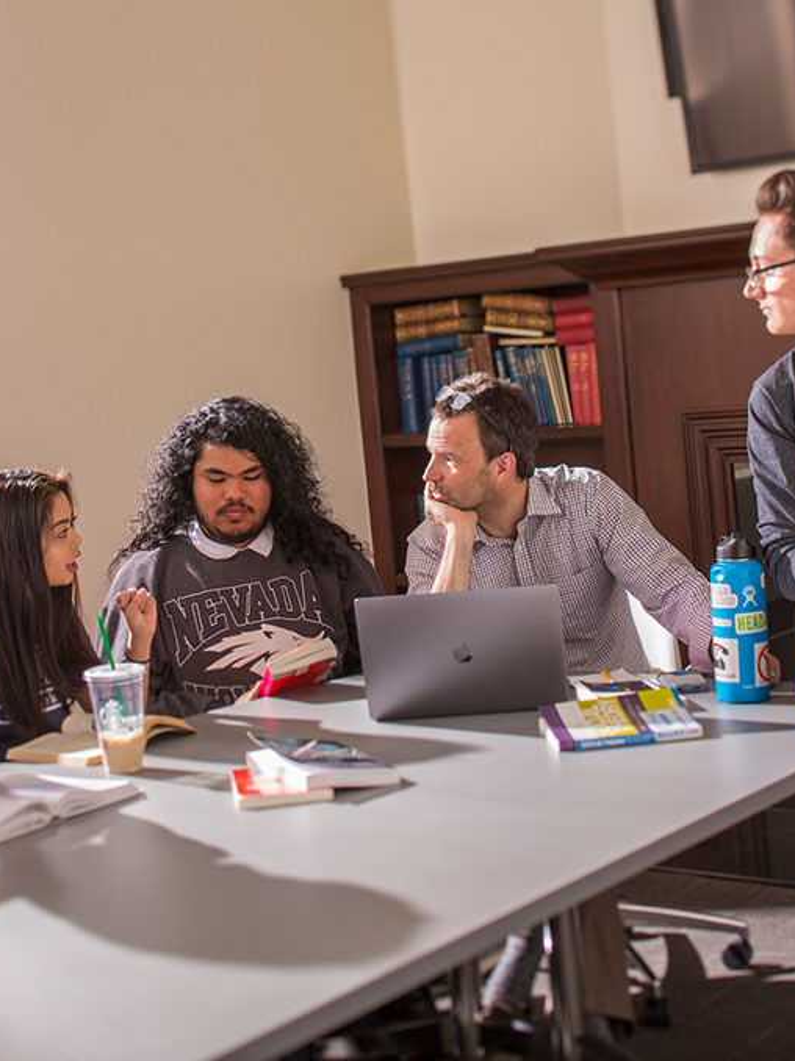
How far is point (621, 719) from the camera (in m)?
1.851
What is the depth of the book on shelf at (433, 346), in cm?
441.4
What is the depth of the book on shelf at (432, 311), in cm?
440.2
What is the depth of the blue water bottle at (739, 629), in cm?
197.6
